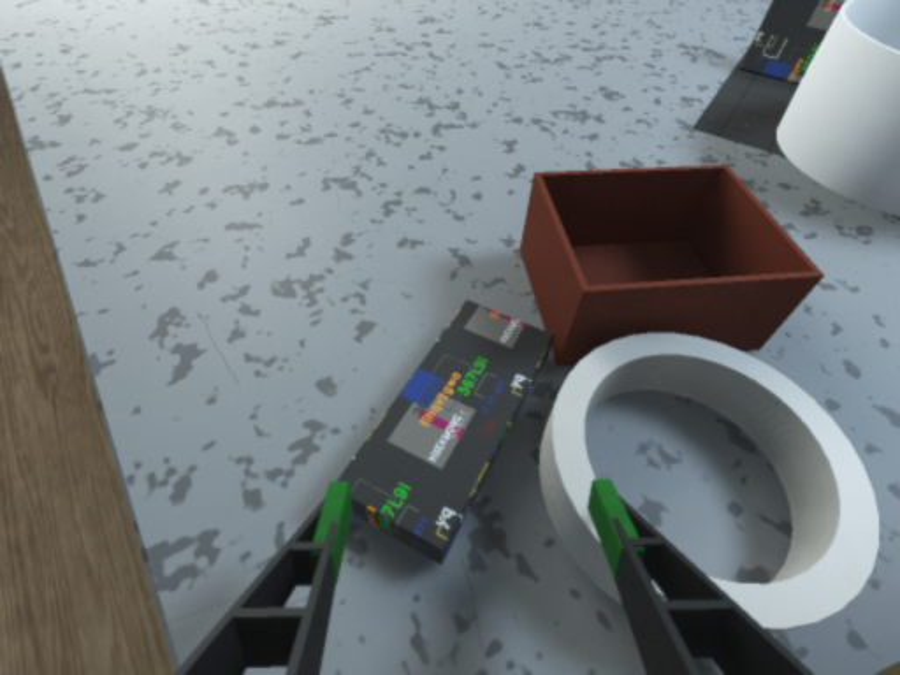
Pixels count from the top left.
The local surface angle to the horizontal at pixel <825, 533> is 90 deg.
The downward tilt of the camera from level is 51 deg.
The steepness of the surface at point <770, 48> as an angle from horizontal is 62 deg.
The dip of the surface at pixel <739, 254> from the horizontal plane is 90 deg.
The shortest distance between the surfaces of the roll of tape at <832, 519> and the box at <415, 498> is 11 mm.
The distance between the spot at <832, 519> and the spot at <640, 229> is 147 mm.
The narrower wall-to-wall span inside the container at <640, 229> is 68 mm.
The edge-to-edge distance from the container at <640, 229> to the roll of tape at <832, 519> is 5 mm.
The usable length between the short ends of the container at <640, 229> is 86 mm.
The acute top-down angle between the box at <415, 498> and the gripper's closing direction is 61 deg.
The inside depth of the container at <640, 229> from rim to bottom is 42 mm.
